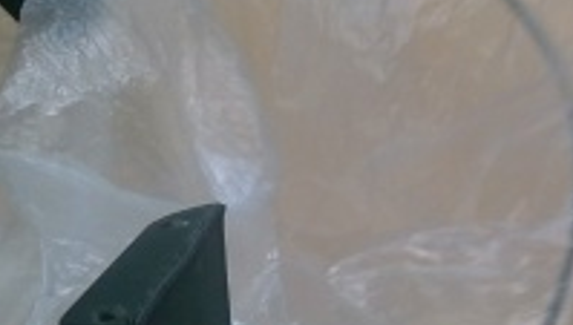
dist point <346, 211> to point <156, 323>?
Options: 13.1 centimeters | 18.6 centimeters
18.6 centimeters
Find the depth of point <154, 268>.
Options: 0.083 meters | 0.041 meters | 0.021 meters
0.083 meters
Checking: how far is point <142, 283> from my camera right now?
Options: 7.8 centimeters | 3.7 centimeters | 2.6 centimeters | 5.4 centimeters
7.8 centimeters
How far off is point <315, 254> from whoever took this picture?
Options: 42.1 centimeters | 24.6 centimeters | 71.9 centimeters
24.6 centimeters
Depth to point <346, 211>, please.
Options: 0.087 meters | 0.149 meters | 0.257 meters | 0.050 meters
0.257 meters
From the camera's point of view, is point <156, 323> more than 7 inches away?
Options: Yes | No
No
